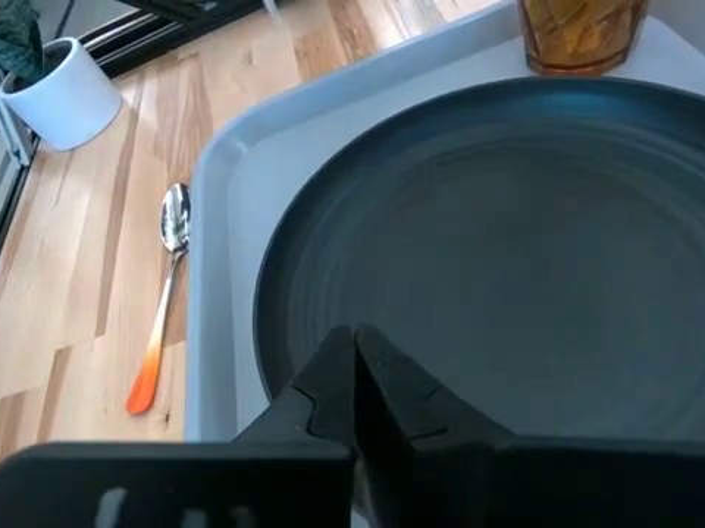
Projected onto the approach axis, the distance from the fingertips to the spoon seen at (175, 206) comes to 10.4 in.
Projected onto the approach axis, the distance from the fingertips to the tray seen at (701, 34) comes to 8.7 in.
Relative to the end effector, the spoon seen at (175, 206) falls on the left.
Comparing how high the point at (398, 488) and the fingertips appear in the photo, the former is lower.
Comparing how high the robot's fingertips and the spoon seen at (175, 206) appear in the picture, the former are lower.
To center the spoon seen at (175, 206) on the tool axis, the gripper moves 4.2 in to the left and 1.1 in down.
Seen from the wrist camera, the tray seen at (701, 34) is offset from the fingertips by 9.1 in to the right.
